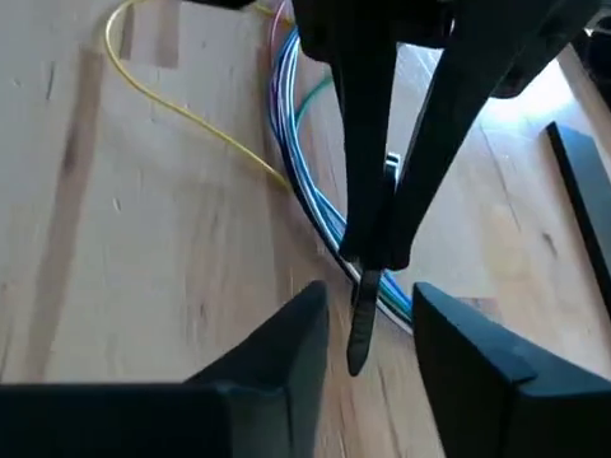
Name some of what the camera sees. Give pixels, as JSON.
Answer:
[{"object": "thin black zip tie", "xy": [360, 333]}]

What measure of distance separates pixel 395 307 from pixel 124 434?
0.17m

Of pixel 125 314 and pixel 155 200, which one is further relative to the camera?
pixel 155 200

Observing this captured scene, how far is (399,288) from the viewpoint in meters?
0.20

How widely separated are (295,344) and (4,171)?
15.0cm

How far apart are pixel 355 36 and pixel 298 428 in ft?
0.28

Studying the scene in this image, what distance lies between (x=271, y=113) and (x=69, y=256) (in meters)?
0.12

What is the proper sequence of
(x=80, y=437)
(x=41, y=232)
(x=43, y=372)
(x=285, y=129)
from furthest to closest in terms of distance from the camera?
1. (x=285, y=129)
2. (x=41, y=232)
3. (x=43, y=372)
4. (x=80, y=437)

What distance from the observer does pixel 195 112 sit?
0.21 metres

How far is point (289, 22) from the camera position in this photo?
27.3cm

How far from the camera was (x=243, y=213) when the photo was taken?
0.629ft

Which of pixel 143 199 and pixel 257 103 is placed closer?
pixel 143 199

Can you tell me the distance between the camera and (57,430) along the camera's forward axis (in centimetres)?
3.6

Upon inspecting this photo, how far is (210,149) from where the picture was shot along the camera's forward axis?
0.20m

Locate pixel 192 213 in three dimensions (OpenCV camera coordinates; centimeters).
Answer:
(-4.8, -0.7, 18.2)

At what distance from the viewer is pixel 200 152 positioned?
0.653 ft

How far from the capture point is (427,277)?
214 millimetres

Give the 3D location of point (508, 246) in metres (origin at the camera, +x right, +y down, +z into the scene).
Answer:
(0.129, 0.011, 0.252)
